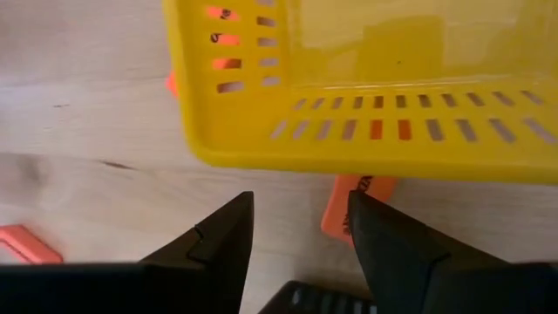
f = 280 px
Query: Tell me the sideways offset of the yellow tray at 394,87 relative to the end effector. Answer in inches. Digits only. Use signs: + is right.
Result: 1.3
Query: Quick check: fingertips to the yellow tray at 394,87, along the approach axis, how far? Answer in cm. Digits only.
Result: 1.3
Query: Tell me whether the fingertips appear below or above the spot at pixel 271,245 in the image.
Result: above
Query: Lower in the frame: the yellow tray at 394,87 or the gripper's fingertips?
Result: the gripper's fingertips
